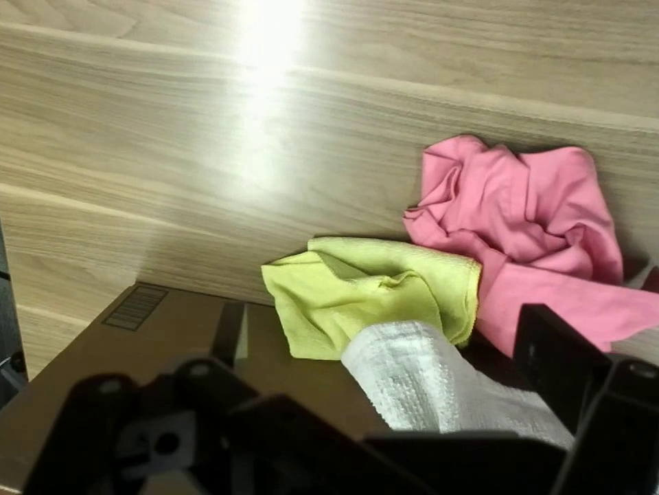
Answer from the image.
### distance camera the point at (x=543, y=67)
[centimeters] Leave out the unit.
40.3

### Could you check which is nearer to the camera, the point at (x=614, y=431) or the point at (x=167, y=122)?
point at (x=614, y=431)

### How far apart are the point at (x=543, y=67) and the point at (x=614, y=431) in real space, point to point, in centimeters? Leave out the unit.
37.2

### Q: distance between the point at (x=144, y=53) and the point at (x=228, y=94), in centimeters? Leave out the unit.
8.5

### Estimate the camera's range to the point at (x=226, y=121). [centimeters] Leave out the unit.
46.2

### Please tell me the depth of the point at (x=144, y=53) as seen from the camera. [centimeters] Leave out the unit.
44.7

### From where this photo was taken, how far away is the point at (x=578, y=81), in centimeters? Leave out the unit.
40.5

